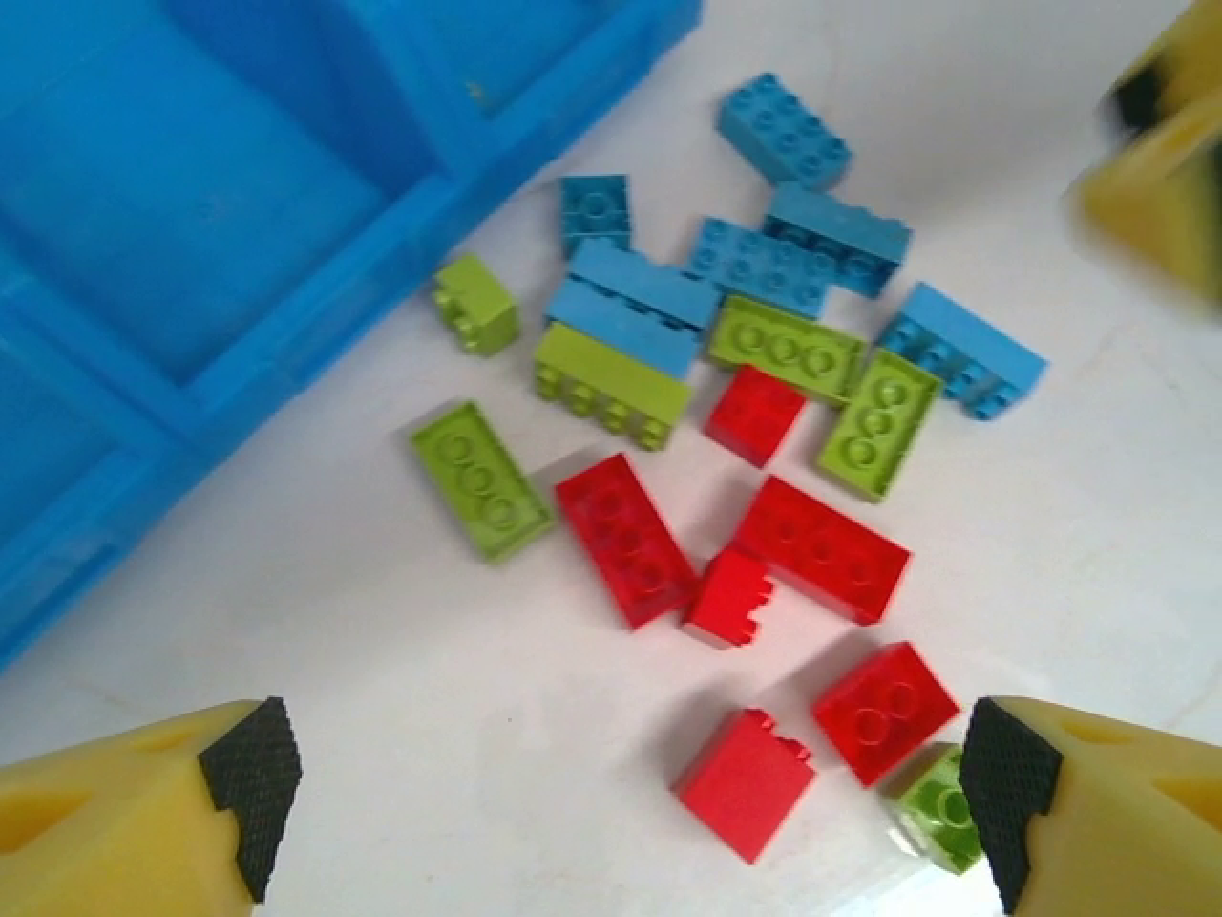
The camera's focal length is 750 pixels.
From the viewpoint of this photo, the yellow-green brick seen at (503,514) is 30.3 cm away.
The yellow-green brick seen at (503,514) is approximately 3.1 cm in width.
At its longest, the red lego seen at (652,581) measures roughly 6.3 cm.
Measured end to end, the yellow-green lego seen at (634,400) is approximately 6.3 cm.
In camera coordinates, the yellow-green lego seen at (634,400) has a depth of 29.8 cm.
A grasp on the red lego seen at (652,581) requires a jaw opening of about 3.1 cm.
